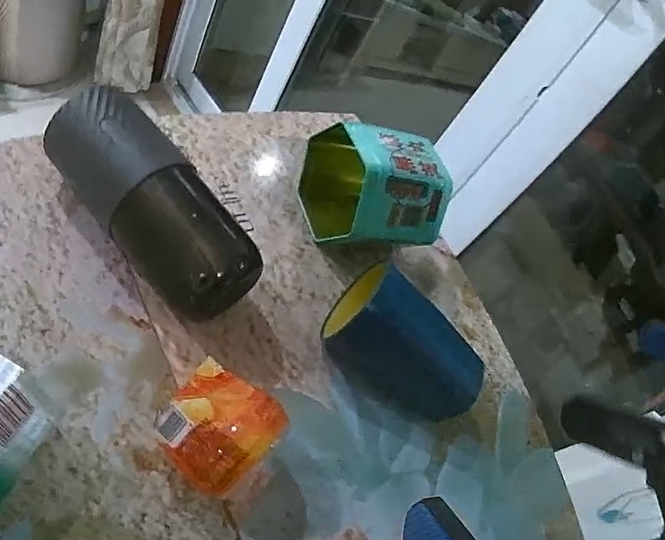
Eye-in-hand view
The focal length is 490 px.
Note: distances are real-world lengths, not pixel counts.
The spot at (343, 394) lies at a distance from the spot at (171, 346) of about 0.127m.
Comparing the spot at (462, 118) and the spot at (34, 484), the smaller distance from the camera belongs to the spot at (34, 484).
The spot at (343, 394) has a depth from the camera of 0.342m.
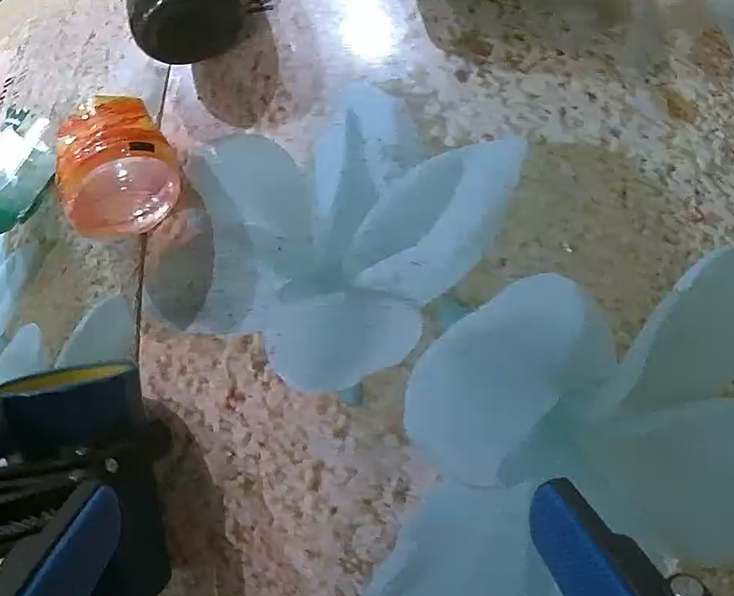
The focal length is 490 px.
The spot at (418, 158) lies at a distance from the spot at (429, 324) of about 0.074m.
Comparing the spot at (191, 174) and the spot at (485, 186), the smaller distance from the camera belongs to the spot at (485, 186).
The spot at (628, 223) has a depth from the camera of 0.179m.
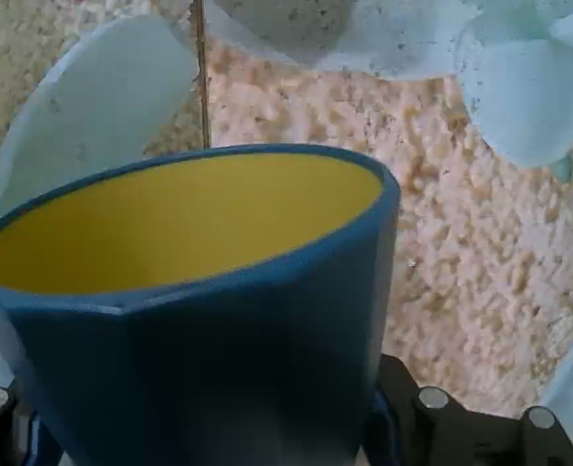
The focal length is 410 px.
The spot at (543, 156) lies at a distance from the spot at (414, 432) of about 0.098m.
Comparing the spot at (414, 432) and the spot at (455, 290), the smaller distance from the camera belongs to the spot at (414, 432).
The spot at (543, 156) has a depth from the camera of 0.116m.
